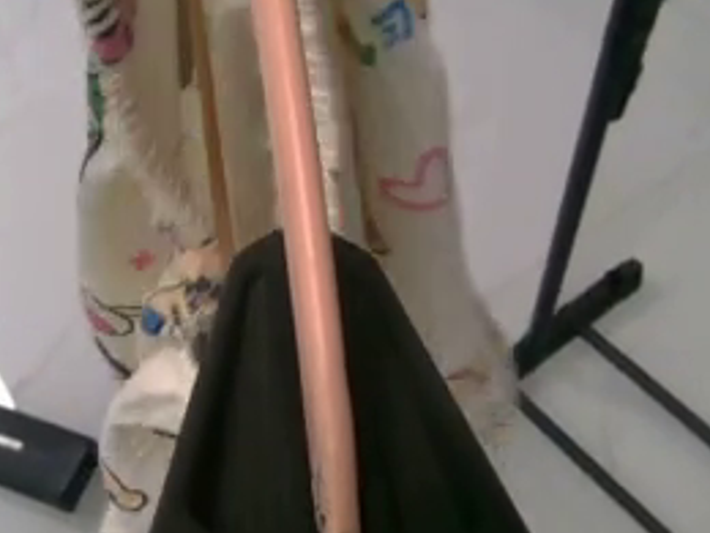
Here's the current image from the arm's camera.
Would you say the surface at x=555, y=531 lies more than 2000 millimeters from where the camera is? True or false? false
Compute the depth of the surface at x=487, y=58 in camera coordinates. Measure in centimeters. 157.4 centimeters, roughly.
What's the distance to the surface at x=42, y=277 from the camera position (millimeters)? I'd estimate 1329 millimeters.
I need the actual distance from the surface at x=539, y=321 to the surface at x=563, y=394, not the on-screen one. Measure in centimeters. roughly 12.2 centimeters
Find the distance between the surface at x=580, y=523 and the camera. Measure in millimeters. Its depth is about 1128 millimeters.
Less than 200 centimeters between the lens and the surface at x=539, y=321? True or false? true
